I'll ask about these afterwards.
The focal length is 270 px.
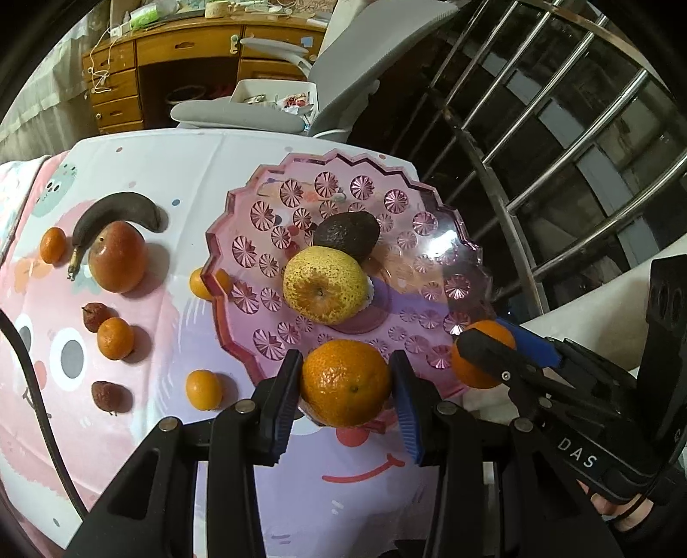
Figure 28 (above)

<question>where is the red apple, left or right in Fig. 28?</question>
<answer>left</answer>
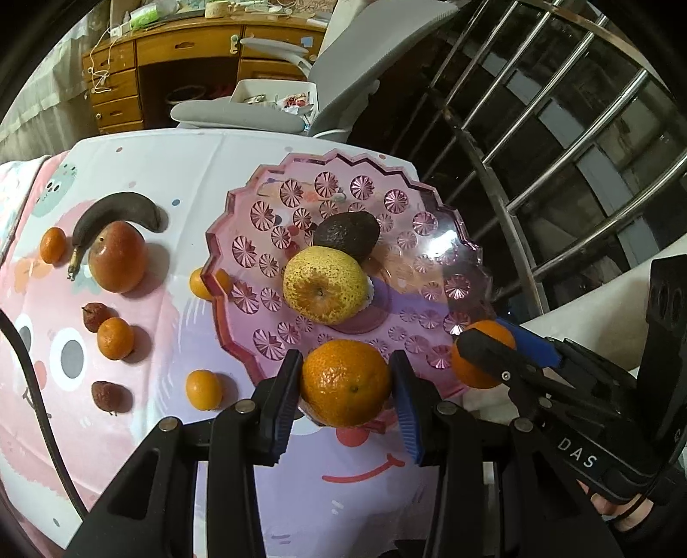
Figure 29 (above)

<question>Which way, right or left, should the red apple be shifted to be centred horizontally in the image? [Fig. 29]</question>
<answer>right</answer>
